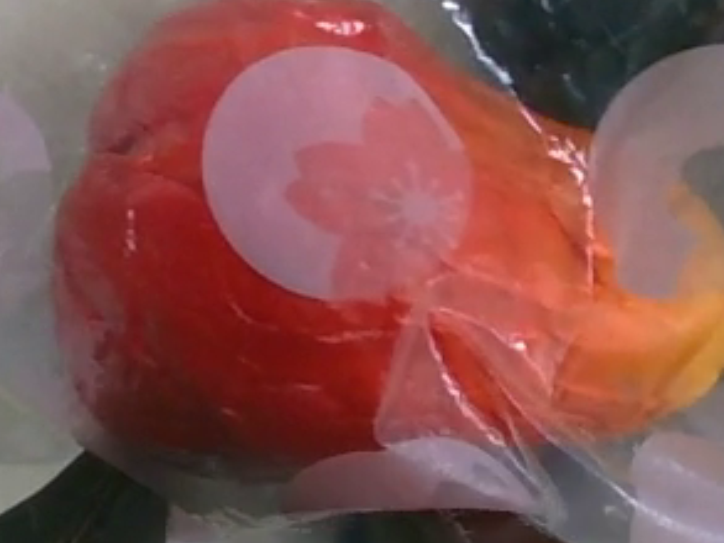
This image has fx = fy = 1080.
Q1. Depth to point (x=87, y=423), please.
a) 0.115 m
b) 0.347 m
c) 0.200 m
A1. a

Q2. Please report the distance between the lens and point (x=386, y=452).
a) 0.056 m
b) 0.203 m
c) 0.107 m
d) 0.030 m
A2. c

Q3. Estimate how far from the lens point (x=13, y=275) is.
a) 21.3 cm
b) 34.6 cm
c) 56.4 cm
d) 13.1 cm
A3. d

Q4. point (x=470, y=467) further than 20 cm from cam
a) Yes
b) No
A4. b

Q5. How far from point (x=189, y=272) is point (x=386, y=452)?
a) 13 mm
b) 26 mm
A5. b

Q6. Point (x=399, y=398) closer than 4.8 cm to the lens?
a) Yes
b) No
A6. b

